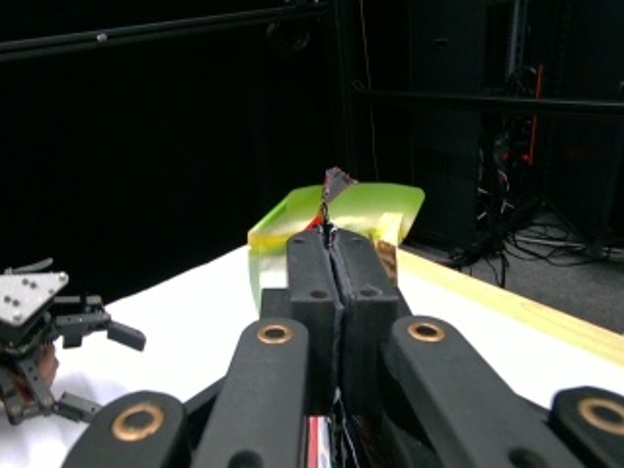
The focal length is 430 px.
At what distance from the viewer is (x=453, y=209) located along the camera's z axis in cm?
171.4

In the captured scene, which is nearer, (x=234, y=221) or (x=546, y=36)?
(x=234, y=221)

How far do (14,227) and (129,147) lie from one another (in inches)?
14.50

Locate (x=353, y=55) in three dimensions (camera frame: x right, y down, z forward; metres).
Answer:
(0.136, -0.590, 1.408)

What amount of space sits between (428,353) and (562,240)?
209.4 centimetres

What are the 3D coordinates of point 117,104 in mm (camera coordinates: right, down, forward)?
(-538, -359, 1142)

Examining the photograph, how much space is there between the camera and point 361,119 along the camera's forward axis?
1516mm

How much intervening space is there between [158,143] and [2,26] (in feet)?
1.493

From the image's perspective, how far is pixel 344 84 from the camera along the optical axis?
56.39 inches

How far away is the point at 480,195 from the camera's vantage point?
5.664 ft

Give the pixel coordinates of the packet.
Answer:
[336,439]

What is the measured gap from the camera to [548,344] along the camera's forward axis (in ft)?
1.479

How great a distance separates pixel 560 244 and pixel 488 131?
2.038 feet

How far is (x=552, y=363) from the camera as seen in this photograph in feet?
1.400

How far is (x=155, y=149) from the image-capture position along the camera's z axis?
1248 mm

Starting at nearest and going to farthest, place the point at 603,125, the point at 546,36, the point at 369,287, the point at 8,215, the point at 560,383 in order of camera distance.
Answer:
the point at 369,287 → the point at 560,383 → the point at 8,215 → the point at 603,125 → the point at 546,36

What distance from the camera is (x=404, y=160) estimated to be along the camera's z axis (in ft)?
5.574

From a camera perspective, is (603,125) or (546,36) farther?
(546,36)
